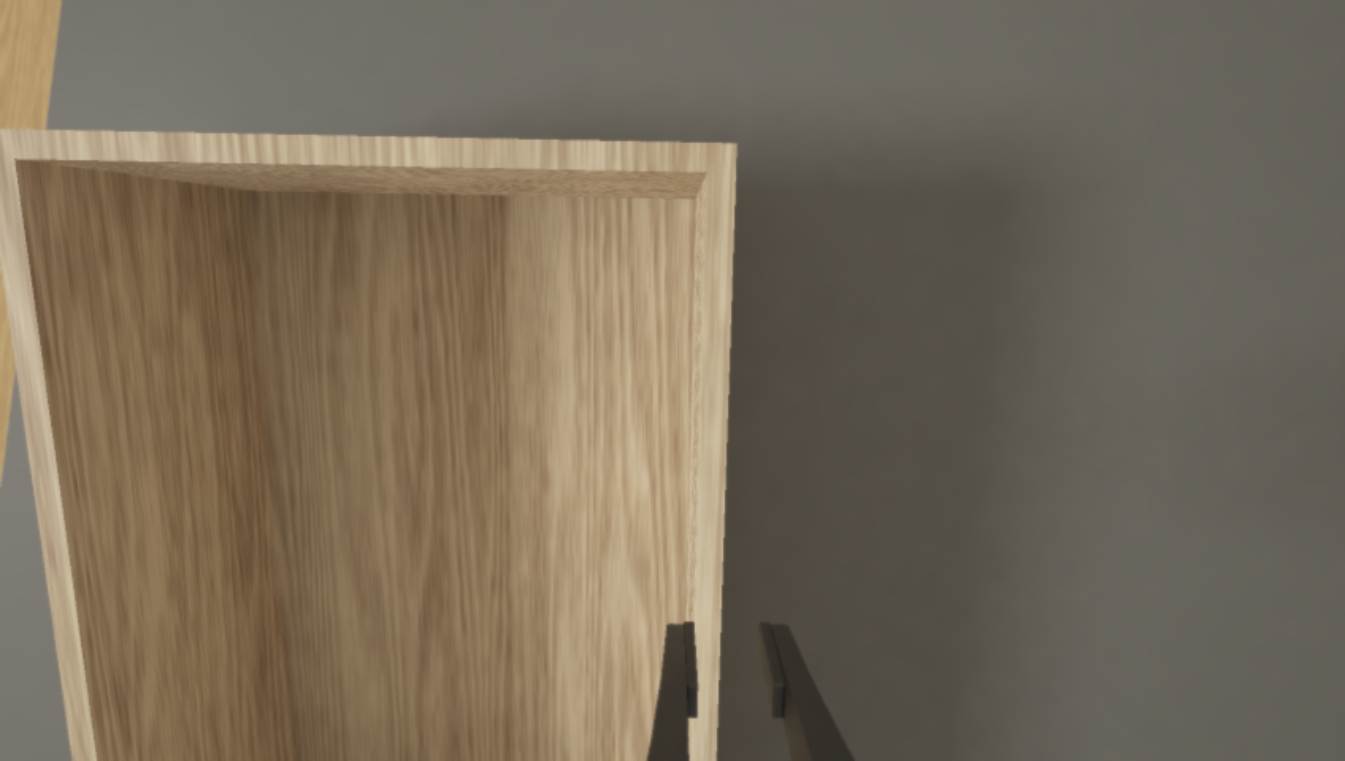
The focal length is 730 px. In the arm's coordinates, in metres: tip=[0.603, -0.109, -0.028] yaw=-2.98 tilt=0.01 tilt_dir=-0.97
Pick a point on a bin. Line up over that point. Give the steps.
Bin: pixel (371, 438)
Going straight down, the gripper lands at: (717, 571)
Gap right in the picture: about -0.099 m
Gap up in the picture: about 0.008 m
Picture right, in the arm's axes = (cos(yaw), sin(yaw)) = (cos(-2.98), sin(-2.98)) = (-0.987, -0.161)
Picture up, in the arm's axes = (-sin(yaw), cos(yaw)) = (0.161, -0.987)
Move = gap right * picture right + gap up * picture up = -0.099 * (-0.987, -0.161) + 0.008 * (0.161, -0.987) = (0.099, 0.008) m
Goal = tip + move = (0.603, -0.109) + (0.099, 0.008) = (0.702, -0.101) m
Distance to move = sqrt(0.099^2 + 0.008^2) = 0.099 m
Lined up already (within 0.02 m)? 0.099 >= 0.02, so no
